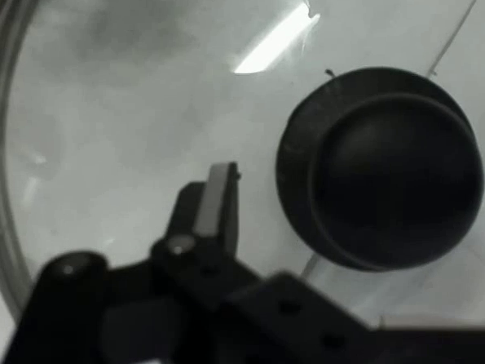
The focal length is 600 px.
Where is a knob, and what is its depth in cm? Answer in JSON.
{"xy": [399, 181], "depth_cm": 16.9}
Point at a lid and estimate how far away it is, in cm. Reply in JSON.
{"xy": [130, 108], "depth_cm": 20.7}
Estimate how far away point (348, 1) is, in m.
0.208
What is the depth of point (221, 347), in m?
0.097
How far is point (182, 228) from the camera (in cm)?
12.3
